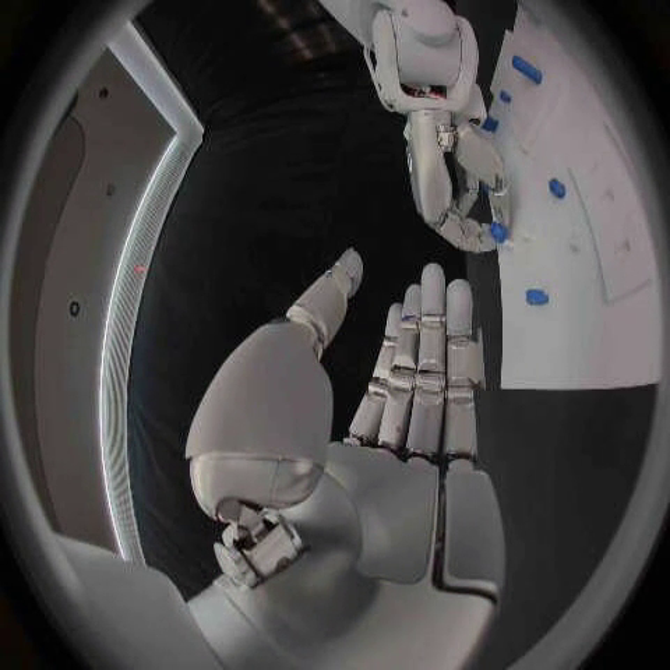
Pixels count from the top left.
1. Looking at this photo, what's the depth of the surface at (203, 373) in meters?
0.707
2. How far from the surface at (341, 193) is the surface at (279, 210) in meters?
0.314
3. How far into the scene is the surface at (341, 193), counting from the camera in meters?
0.653
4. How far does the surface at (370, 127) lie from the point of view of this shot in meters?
0.711
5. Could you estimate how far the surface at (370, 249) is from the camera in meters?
0.576
